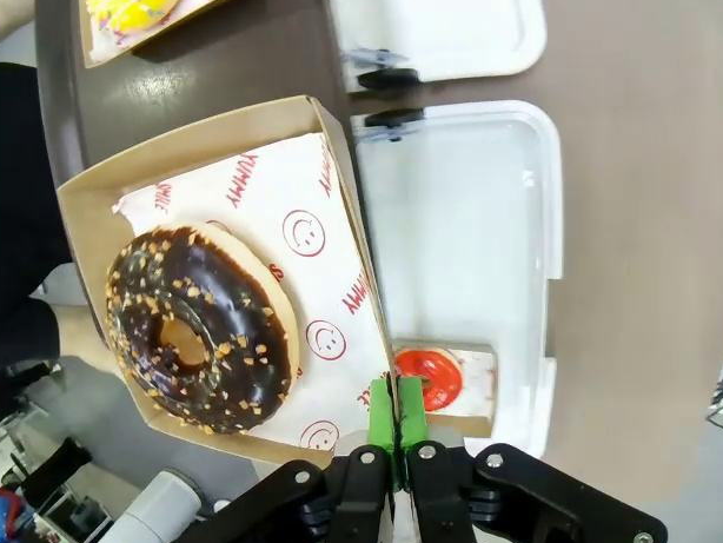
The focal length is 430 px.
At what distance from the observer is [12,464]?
3570 mm

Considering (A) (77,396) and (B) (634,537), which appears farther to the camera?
(A) (77,396)

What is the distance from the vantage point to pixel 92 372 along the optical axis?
2525 millimetres

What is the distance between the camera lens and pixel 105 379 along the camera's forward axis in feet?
8.142

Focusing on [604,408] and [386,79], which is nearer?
[386,79]

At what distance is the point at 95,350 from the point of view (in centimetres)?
48.5

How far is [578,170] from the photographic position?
0.385 metres

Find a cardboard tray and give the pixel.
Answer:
(337,183)

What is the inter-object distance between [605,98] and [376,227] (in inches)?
11.18

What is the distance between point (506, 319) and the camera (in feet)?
1.519

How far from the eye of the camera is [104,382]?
2504mm

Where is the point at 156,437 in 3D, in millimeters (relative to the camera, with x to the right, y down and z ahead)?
(-1384, 1113, 2499)

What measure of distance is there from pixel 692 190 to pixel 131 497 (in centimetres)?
439.0

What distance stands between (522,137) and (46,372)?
392.8 cm

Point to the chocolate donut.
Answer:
[200, 329]

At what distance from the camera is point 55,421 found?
3219mm

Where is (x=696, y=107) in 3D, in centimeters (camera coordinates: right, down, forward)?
(33.9, -16.8, 31.3)

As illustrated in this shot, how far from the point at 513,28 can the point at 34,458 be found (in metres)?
6.304

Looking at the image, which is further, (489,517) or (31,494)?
(31,494)
